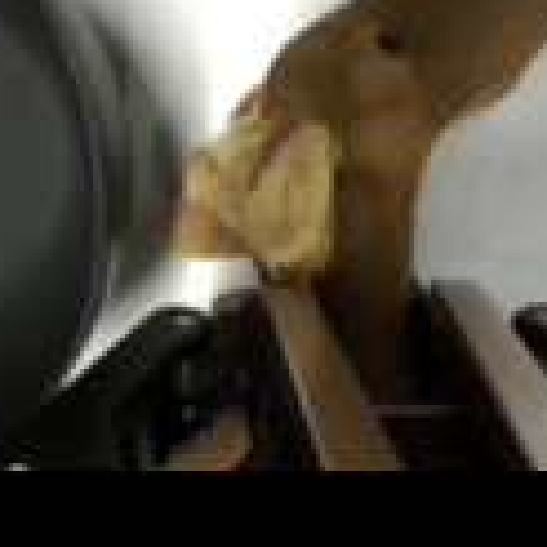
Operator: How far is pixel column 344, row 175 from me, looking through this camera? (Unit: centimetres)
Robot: 11.3 centimetres
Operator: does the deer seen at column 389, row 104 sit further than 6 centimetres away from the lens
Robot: Yes
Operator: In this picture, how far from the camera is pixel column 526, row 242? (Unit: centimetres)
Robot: 16.1 centimetres
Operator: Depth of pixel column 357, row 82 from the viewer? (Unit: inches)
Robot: 4.4 inches
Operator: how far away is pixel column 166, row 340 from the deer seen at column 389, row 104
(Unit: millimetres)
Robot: 66 millimetres
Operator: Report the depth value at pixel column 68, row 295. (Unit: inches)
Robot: 6.7 inches
